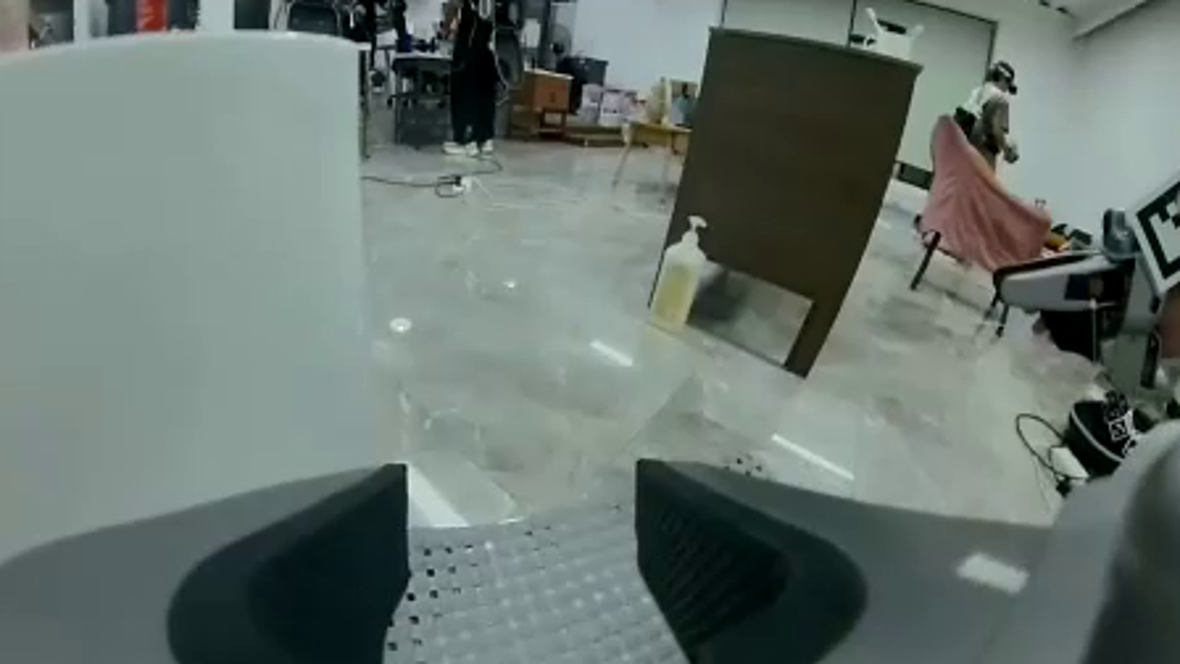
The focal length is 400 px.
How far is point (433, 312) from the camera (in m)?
0.99
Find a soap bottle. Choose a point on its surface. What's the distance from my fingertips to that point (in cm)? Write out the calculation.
Where the fingertips would meet: at (564, 459), depth ≈ 11.0 cm
Soap bottle: at (683, 262), depth ≈ 94.0 cm
Forward = object depth - fingertip depth = 94.0 - 11.0 = 83.0 cm
Right of the fingertips ≈ 35.0 cm
Down from the fingertips ≈ -8.8 cm
Total distance = √(forward² + right² + down²) = √(83.0² + 35.0² + (-8.8)²) = 90.5 cm
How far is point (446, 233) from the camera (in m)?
1.51
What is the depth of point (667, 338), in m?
0.99
